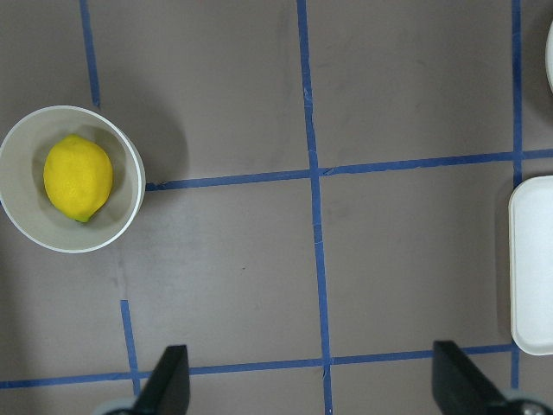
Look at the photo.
The move that takes the tool tip to the bowl seen at (28, 143), in its own frame, is 280 millimeters left, 96 millimeters up and 279 millimeters forward.
